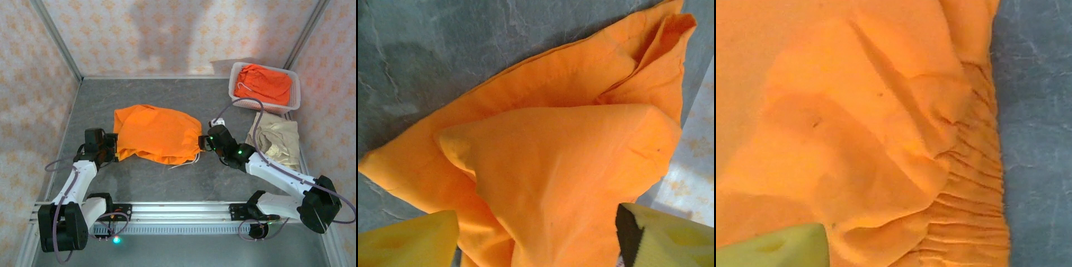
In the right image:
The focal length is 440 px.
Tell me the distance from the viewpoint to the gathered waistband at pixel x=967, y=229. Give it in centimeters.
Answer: 19.5
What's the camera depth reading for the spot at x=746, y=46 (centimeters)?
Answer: 20.5
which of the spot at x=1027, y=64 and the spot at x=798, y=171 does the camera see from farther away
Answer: spot at x=1027, y=64
